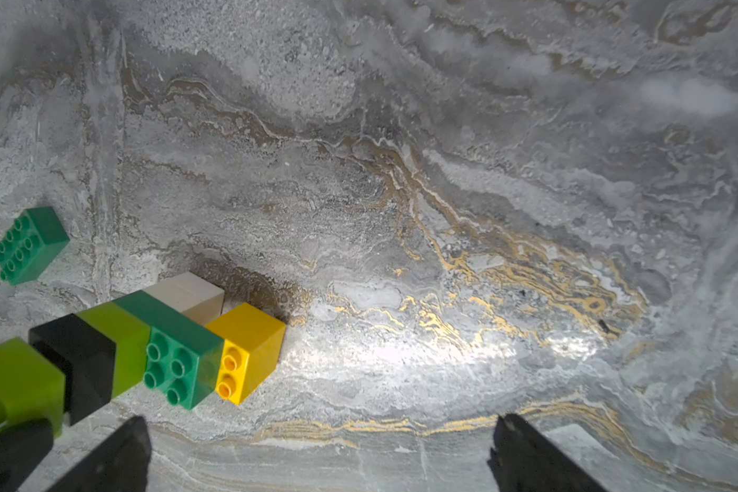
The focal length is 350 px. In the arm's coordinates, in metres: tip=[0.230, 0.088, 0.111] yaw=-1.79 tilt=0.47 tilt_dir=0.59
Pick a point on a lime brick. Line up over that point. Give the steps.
Lime brick: at (8, 388)
Going straight down, the gripper lands at: (397, 307)
Error right in the picture ≈ -0.133 m
Error up in the picture ≈ -0.012 m
Picture right, in the arm's axes = (cos(yaw), sin(yaw)) = (cos(-1.79), sin(-1.79)) = (-0.217, -0.976)
Picture up, in the arm's axes = (-sin(yaw), cos(yaw)) = (0.976, -0.217)
Move = error right × picture right + error up × picture up = -0.133 × (-0.217, -0.976) + (-0.012) × (0.976, -0.217) = (0.017, 0.132) m
Target = tip + move = (0.230, 0.088) + (0.017, 0.132) = (0.247, 0.220) m
Distance to move = √(0.017² + 0.132²) = 0.133 m
Already lined up (within 0.02 m)? 0.133 ≥ 0.02, so no
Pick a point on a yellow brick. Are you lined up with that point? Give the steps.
Yellow brick: at (250, 331)
Going straight down, the gripper lands at: (397, 307)
Error right in the picture ≈ -0.079 m
Error up in the picture ≈ -0.017 m
Picture right, in the arm's axes = (cos(yaw), sin(yaw)) = (cos(-1.79), sin(-1.79)) = (-0.217, -0.976)
Picture up, in the arm's axes = (-sin(yaw), cos(yaw)) = (0.976, -0.217)
Move = error right × picture right + error up × picture up = -0.079 × (-0.217, -0.976) + (-0.017) × (0.976, -0.217) = (0.001, 0.081) m
Target = tip + move = (0.230, 0.088) + (0.001, 0.081) = (0.231, 0.169) m
Distance to move = √(0.001² + 0.081²) = 0.081 m
Lined up (within 0.02 m)? 0.081 ≥ 0.02, so no
